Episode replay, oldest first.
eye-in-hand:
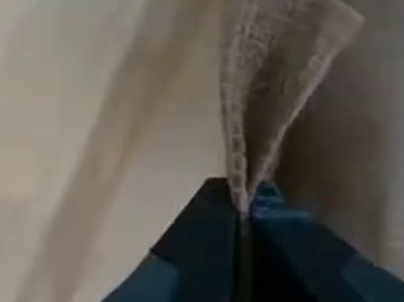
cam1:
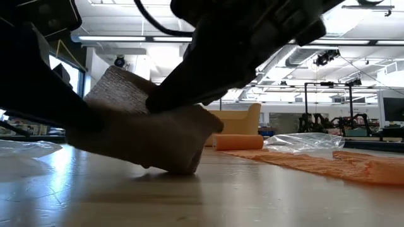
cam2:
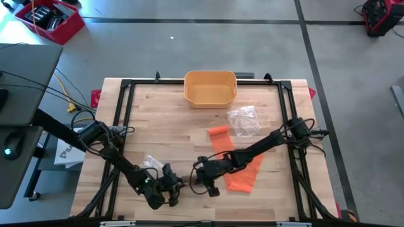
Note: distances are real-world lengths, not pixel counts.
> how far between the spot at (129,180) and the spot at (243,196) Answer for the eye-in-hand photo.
Roughly 0.081 m.
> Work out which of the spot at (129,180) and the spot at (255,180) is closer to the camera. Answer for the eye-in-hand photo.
The spot at (255,180).
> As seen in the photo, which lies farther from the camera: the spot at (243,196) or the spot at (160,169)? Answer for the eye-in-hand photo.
The spot at (160,169).
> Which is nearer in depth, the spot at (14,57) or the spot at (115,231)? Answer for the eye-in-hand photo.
The spot at (115,231).
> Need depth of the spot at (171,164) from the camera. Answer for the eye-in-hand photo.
Roughly 0.173 m.
